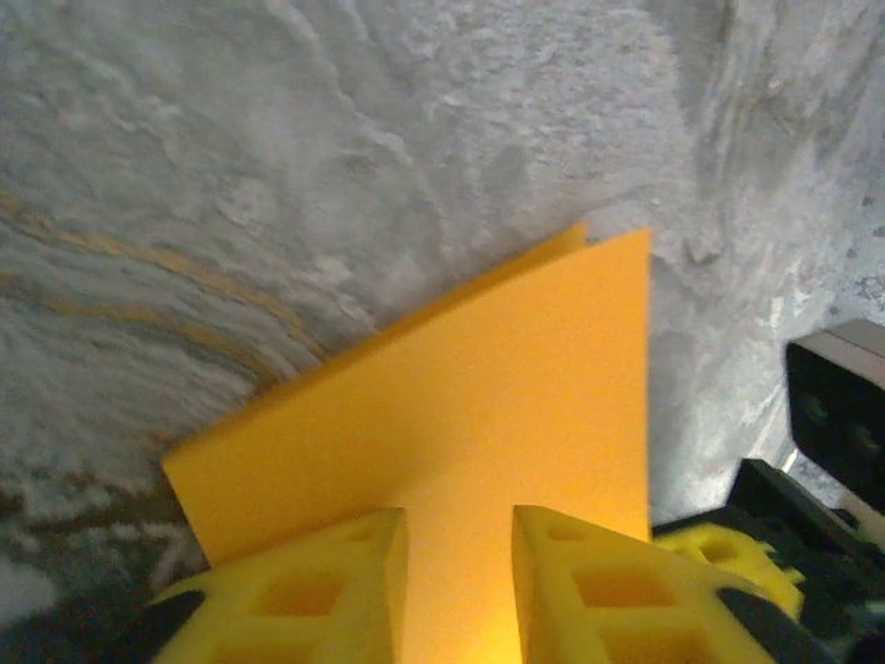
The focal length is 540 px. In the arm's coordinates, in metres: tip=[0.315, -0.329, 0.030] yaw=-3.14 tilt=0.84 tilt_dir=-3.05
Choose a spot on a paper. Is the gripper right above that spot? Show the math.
Paper: pixel (470, 401)
Going straight down, the gripper lands at: (422, 514)
Gap right in the image: about 0.012 m
Gap up in the image: about 0.018 m
Image right, in the arm's axes = (cos(yaw), sin(yaw)) = (cos(-3.14), sin(-3.14)) = (-1.000, -0.002)
Image up, in the arm's axes = (-sin(yaw), cos(yaw)) = (0.002, -1.000)
Move = gap right * image right + gap up * image up = 0.012 * (-1.000, -0.002) + 0.018 * (0.002, -1.000) = (-0.012, -0.018) m
New position = tip + move = (0.315, -0.329) + (-0.012, -0.018) = (0.303, -0.347) m
Length of the move = sqrt((-0.012)^2 + (-0.018)^2) = 0.022 m
Lined up (within 0.02 m)? 0.022 >= 0.02, so no
